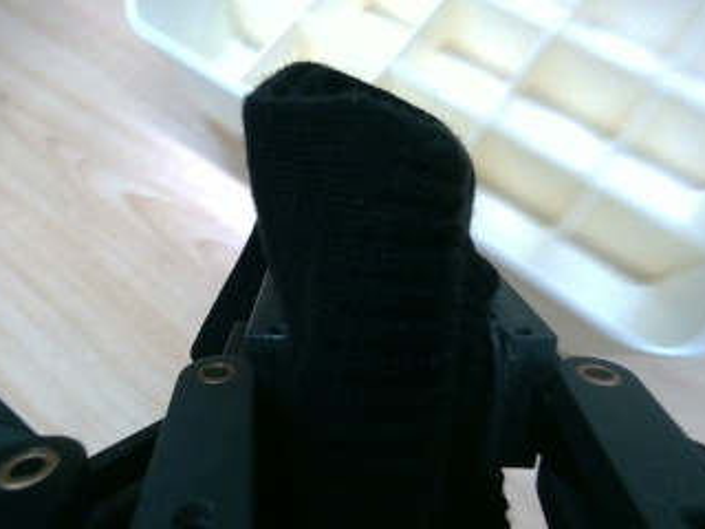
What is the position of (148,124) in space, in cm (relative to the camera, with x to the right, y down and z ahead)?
(-12.7, -8.7, 29.4)

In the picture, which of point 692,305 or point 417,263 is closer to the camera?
point 417,263

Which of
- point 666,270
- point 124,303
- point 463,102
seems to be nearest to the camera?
point 666,270

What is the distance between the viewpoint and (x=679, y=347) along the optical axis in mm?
168

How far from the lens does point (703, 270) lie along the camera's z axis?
0.695 feet

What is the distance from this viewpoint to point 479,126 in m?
0.231

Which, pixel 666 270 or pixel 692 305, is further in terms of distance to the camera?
pixel 666 270

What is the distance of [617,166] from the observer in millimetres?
266

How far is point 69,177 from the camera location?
0.938 ft

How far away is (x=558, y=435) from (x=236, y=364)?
48 millimetres

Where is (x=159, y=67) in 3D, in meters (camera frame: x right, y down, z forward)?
(-0.125, -0.128, 0.305)

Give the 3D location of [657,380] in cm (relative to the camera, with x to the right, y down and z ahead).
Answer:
(14.8, 5.6, 23.6)

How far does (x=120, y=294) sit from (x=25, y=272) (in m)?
0.061

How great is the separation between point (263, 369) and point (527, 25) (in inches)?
9.77

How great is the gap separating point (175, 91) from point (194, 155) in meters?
0.050

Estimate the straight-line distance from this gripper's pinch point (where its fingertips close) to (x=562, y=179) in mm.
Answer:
170

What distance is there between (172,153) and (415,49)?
0.503ft

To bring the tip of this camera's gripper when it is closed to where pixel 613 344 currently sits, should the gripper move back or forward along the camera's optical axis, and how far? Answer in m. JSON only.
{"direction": "forward", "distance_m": 0.066}

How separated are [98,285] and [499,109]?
0.236 metres

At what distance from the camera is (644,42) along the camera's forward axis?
0.282 metres

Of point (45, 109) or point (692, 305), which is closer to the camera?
point (692, 305)

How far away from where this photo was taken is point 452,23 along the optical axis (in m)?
0.276

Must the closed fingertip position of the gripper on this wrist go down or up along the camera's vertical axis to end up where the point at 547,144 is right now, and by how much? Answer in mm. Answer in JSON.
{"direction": "up", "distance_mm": 74}

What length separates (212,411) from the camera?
0.062 m

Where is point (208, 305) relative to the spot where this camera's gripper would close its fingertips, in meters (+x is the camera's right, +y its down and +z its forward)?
(-0.084, 0.016, 0.146)

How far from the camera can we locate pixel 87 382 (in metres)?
0.249

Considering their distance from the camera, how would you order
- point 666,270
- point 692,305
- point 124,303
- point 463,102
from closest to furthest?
1. point 692,305
2. point 666,270
3. point 124,303
4. point 463,102
